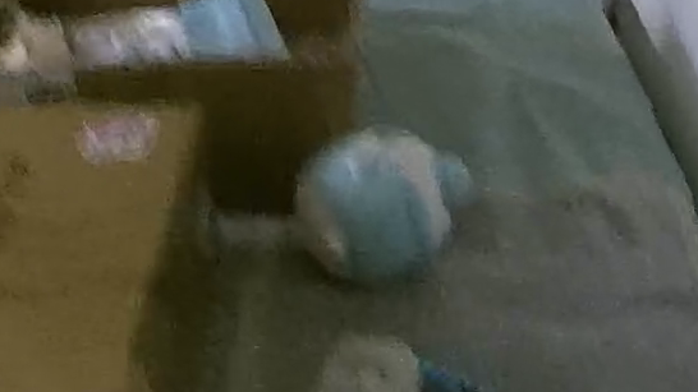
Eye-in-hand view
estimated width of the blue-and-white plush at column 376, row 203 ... 47 millimetres
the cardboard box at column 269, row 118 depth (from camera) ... 299 millimetres
